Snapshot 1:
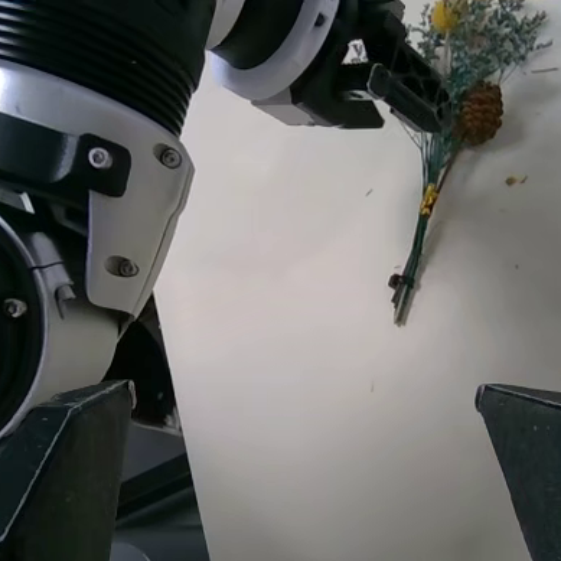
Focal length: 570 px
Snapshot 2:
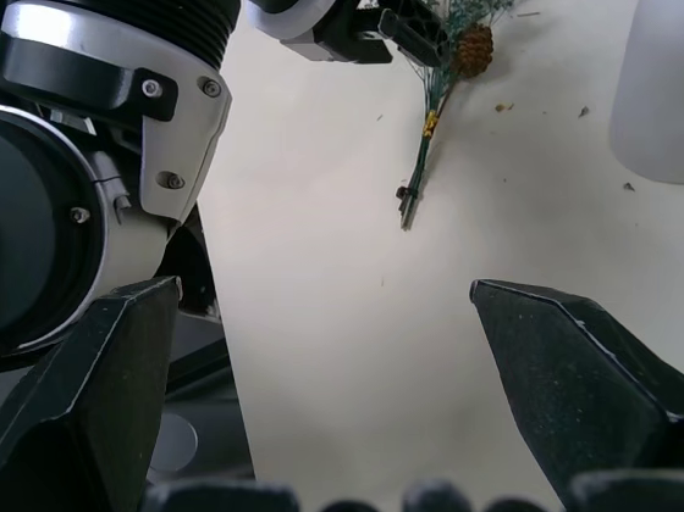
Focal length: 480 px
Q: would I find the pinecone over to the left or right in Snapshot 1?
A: right
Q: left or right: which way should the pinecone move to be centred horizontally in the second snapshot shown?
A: left
